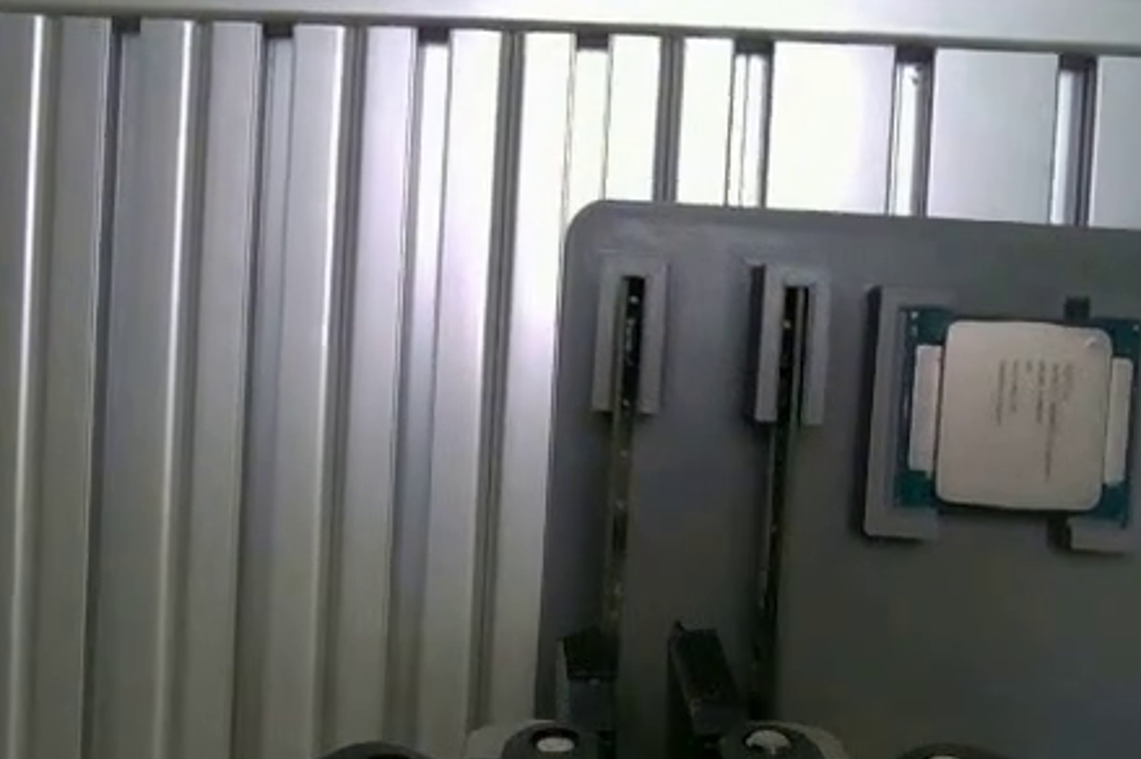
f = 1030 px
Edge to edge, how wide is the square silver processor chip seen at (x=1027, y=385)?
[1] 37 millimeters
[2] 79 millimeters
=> 1
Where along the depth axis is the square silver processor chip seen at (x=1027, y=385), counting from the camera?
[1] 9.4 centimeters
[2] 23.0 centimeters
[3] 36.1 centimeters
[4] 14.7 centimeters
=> 2
